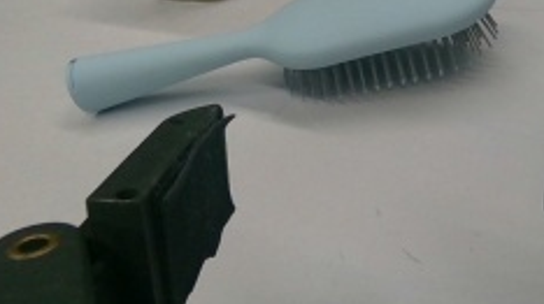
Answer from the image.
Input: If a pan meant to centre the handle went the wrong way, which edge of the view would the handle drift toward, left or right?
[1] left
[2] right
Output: [1] left
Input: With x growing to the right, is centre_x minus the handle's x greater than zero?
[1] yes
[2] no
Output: [1] yes
